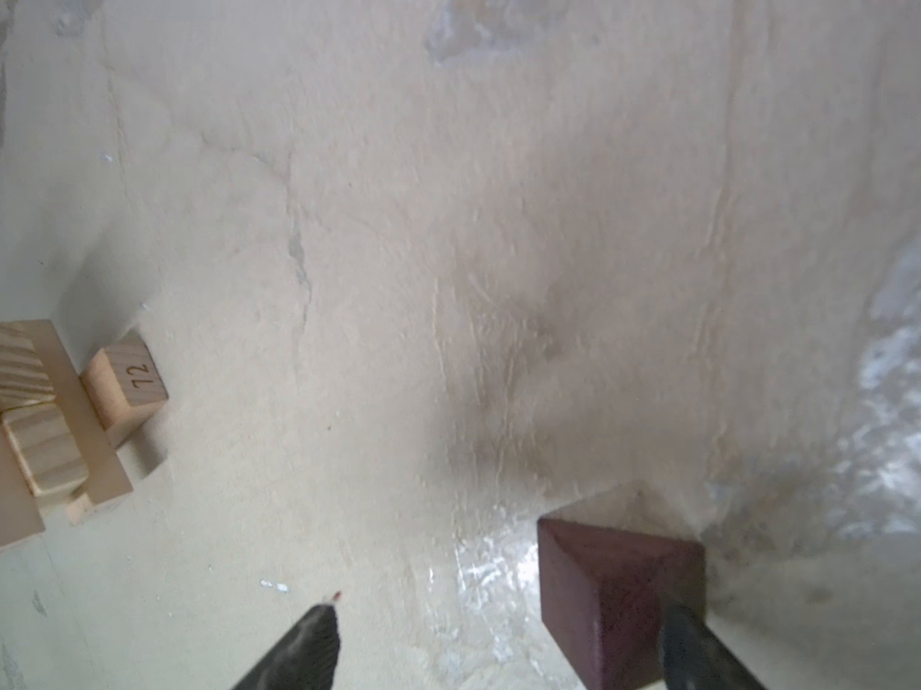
If the photo were rotated 90 degrees counterclockwise, would the brown block at (x=613, y=603) appear below or above the bars at (x=27, y=378)? Above
If this photo were rotated 90 degrees counterclockwise, would the bars at (x=27, y=378) end up below or above the brown block at (x=613, y=603)? Below
If the camera may only move in a straight line, which of the bars at (x=27, y=378) or the brown block at (x=613, y=603) is the longer trip to bump? The bars
